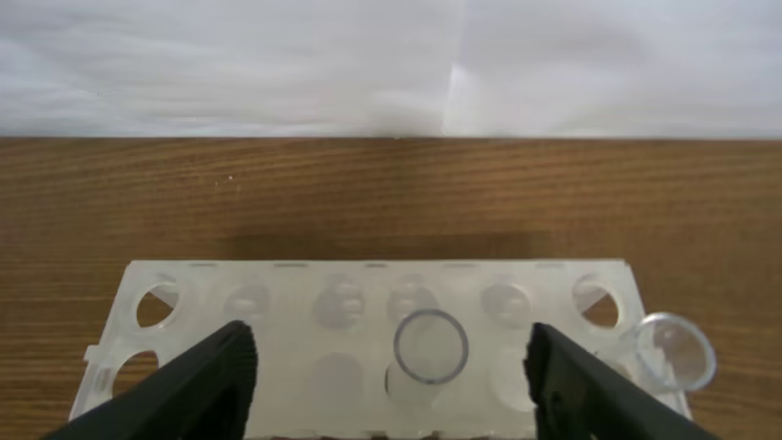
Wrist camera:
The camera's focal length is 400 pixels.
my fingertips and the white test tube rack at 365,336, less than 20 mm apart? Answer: nope
